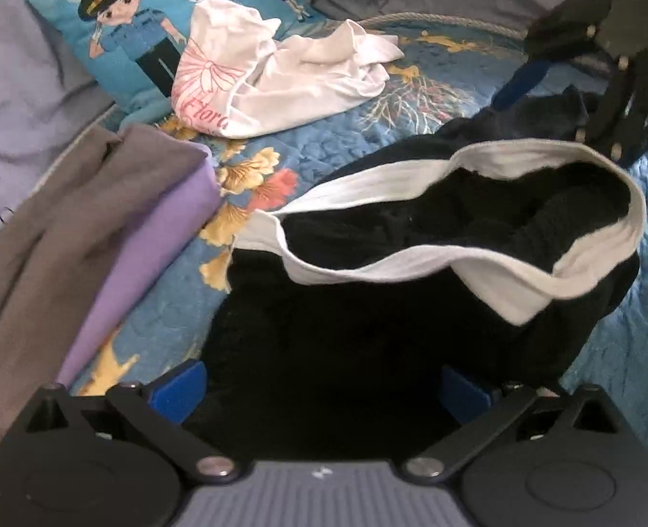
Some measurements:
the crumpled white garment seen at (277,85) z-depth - 33.0 centimeters
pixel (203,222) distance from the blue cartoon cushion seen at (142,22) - 36.3 centimeters
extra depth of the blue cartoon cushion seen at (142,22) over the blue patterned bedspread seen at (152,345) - 15.5 centimeters
